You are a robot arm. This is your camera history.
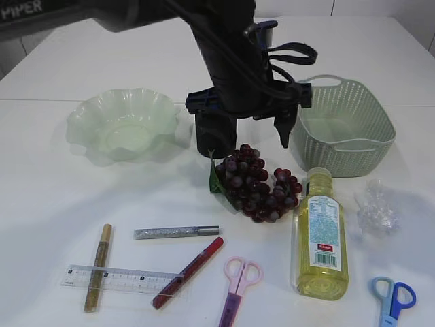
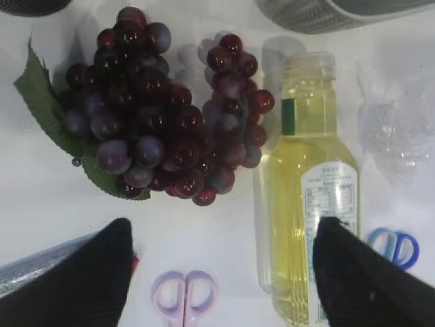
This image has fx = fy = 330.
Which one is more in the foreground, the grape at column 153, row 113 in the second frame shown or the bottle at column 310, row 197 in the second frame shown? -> the grape
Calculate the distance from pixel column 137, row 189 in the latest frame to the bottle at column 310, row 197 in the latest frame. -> 117 millimetres
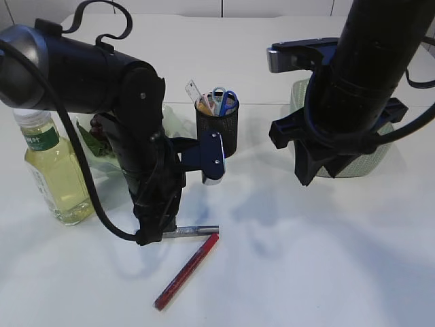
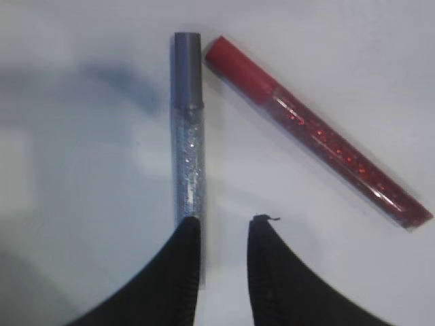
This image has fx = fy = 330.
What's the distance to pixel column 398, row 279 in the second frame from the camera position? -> 80 millimetres
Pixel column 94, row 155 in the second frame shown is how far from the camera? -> 202 millimetres
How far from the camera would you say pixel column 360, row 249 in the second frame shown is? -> 94 millimetres
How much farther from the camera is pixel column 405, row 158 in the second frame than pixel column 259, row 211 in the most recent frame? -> 144 millimetres
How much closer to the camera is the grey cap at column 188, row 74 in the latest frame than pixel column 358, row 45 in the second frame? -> 148 millimetres
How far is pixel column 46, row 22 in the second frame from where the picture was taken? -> 239 millimetres
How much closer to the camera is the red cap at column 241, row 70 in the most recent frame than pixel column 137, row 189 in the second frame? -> 65 millimetres
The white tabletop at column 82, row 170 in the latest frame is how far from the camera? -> 174 millimetres
